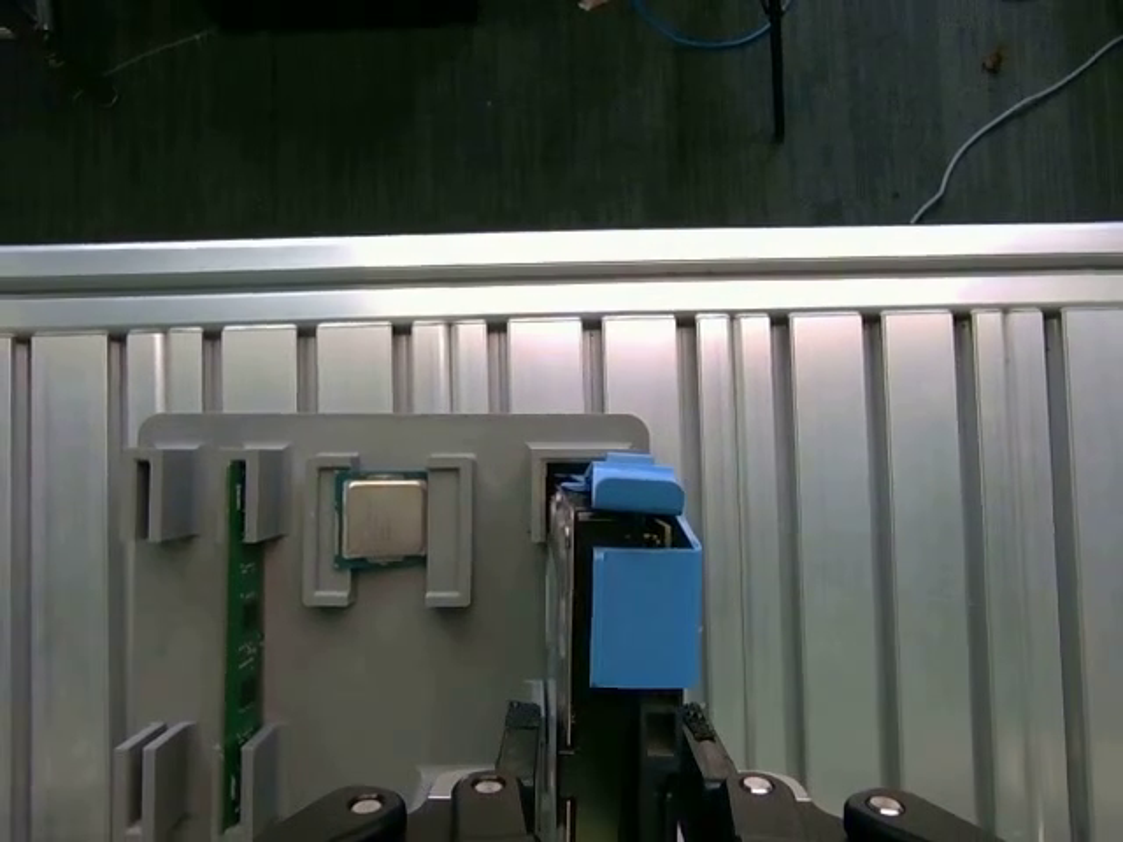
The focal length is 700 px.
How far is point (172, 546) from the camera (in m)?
0.273
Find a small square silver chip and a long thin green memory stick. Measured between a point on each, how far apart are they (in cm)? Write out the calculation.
Small square silver chip: at (383, 520), depth ≈ 26.6 cm
Long thin green memory stick: at (239, 634), depth ≈ 25.3 cm
Offset across the image ≈ 6.4 cm
Depth offset = 26.6 - 25.3 = 1.3 cm
Total distance = sqrt(offset across the image^2 + depth offset^2) = sqrt(6.4^2 + 1.3^2) = 6.5 cm
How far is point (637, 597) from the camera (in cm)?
12.9
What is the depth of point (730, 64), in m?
1.138
